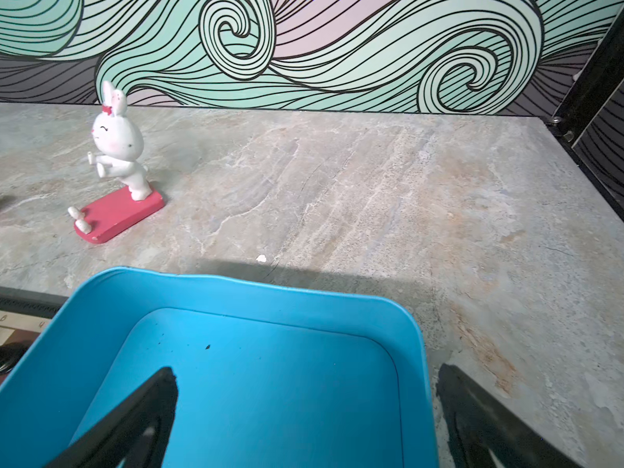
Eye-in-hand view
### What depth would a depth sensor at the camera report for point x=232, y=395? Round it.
0.16 m

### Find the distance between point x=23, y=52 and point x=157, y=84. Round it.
0.23 m

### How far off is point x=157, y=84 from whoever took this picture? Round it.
0.43 m

